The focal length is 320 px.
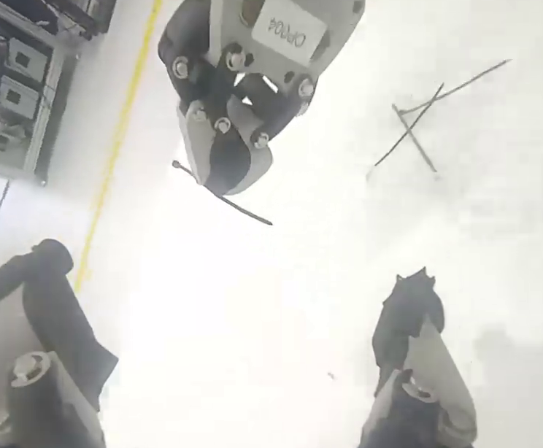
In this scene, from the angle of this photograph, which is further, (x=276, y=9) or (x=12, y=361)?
(x=276, y=9)

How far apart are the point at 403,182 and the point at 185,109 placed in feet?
0.82

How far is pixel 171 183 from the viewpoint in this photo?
0.56m

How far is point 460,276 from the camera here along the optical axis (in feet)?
0.99

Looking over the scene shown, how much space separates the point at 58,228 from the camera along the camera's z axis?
244.1 cm

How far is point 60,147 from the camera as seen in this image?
2749 millimetres

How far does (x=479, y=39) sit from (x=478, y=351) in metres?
0.28

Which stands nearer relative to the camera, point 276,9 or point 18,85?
point 276,9

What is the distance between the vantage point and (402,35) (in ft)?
1.30

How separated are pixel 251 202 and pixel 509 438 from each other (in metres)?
0.35

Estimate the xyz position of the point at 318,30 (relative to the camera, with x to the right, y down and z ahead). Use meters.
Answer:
(0.019, -0.085, 0.164)

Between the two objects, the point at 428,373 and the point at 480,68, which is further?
the point at 480,68

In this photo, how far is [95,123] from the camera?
2.43 meters

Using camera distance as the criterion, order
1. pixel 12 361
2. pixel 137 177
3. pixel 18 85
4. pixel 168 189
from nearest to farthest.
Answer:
1. pixel 12 361
2. pixel 168 189
3. pixel 137 177
4. pixel 18 85

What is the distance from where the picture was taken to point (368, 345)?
0.32m

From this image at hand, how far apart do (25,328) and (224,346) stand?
372mm

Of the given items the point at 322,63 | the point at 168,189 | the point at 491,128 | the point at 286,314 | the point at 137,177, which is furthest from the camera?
the point at 137,177

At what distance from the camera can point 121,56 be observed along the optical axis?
239.2 centimetres

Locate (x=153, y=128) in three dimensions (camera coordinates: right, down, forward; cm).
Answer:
(-72.0, -54.8, 195.3)

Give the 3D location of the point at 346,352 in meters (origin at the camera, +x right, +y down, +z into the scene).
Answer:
(0.074, 0.134, 0.332)

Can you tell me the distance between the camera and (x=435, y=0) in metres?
0.39

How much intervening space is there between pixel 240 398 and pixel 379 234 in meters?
0.26

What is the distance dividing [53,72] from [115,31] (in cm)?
74.9
